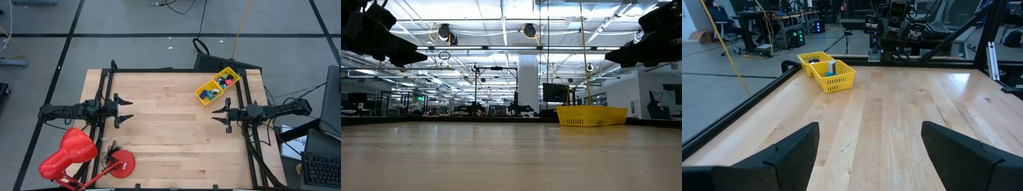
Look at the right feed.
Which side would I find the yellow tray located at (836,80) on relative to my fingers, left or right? left
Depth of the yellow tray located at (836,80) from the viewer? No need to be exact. around 514 millimeters
